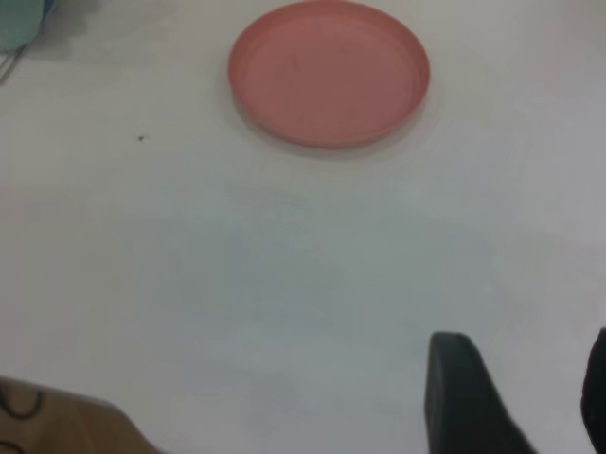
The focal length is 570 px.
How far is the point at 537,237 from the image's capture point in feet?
1.635

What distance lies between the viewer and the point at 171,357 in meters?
0.443

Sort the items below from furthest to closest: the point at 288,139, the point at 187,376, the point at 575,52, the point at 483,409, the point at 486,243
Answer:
the point at 575,52 > the point at 288,139 > the point at 486,243 > the point at 187,376 > the point at 483,409

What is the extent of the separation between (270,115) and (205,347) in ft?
0.787

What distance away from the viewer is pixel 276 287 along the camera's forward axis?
0.473 metres

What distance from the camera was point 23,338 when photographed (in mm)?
451

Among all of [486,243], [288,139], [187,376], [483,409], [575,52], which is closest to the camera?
[483,409]

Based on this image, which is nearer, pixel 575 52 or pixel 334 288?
pixel 334 288

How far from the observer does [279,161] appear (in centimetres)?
54.2

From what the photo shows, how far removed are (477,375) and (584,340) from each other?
399mm

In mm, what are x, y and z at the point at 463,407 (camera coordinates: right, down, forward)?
(27, 28, 94)

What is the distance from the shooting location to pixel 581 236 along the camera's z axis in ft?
1.637

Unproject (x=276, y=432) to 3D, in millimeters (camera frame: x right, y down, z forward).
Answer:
(-16, 144, 414)

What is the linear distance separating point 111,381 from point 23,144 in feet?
0.848

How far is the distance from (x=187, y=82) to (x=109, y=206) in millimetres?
163

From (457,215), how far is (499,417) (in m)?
0.434

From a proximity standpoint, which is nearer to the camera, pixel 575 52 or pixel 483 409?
pixel 483 409

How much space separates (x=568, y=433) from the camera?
1.358ft

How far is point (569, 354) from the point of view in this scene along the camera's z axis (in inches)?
17.51

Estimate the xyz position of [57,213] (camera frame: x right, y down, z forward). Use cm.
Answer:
(-21.2, -1.6, 51.1)

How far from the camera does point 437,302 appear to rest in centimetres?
46.7

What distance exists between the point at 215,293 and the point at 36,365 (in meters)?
0.143
